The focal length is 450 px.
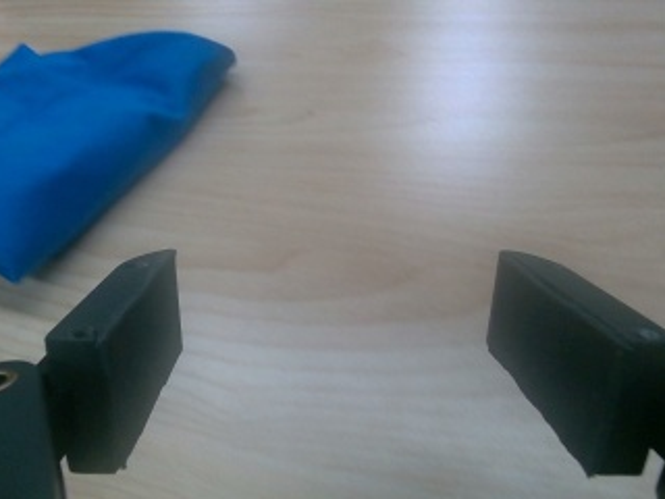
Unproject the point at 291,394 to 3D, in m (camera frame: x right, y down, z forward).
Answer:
(-0.015, 0.053, 0.164)

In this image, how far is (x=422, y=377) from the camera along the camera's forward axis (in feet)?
0.542

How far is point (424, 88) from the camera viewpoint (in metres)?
0.264

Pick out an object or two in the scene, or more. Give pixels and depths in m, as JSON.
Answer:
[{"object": "blue cloth", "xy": [25, 140], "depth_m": 0.208}]

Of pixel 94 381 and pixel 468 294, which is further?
pixel 468 294

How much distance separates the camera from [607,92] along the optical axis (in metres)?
0.251

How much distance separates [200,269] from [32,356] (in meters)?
0.077

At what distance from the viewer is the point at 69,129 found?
0.696 ft

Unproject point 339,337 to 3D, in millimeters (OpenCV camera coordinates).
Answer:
(2, 34, 175)

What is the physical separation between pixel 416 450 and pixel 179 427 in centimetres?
8.3

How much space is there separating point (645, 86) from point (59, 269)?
31.4cm

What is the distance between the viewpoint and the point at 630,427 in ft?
0.226

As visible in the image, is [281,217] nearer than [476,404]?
No

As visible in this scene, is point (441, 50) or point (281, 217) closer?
point (281, 217)

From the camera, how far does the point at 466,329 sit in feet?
0.574

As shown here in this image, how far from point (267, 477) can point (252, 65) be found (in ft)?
0.801

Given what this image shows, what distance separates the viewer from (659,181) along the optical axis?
0.696 ft

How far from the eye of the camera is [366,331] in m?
0.176
